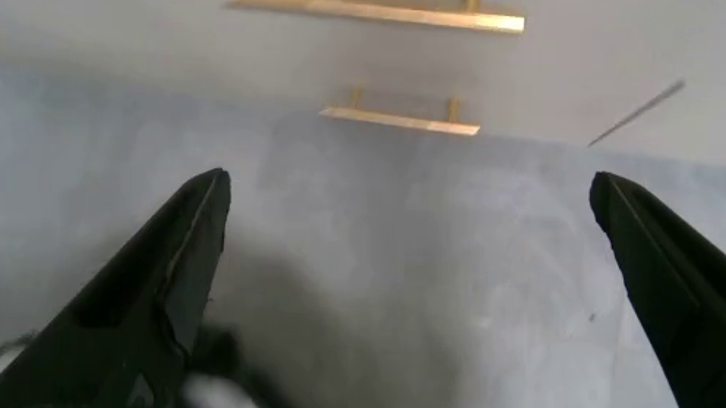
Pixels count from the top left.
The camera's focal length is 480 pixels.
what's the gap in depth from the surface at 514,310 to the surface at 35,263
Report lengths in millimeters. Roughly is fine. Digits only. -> 121
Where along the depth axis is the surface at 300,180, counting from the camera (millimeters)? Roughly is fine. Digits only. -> 675
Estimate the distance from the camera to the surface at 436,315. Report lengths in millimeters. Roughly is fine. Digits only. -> 613
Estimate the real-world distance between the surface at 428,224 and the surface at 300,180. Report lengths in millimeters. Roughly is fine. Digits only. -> 188
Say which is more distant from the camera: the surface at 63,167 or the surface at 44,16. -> surface at 63,167
